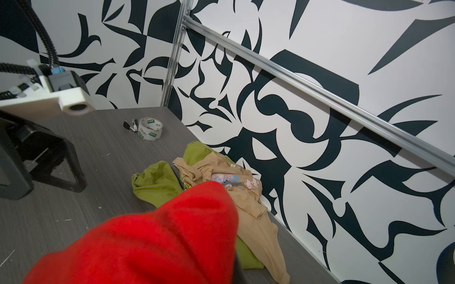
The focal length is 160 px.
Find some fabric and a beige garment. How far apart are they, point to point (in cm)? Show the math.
Fabric: pixel (155, 184), depth ~ 45.2 cm
Beige garment: pixel (258, 231), depth ~ 45.9 cm
Offset in the image plane ~ 32.0 cm
Depth offset = 45.9 - 45.2 = 0.7 cm
Total distance = sqrt(offset in the image plane**2 + depth offset**2) = sqrt(32.0**2 + 0.7**2) = 32.0 cm
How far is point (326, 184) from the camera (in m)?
0.512
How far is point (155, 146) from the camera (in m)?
0.622
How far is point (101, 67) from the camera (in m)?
0.635
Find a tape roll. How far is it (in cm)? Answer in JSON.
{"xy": [144, 133], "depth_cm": 61.3}
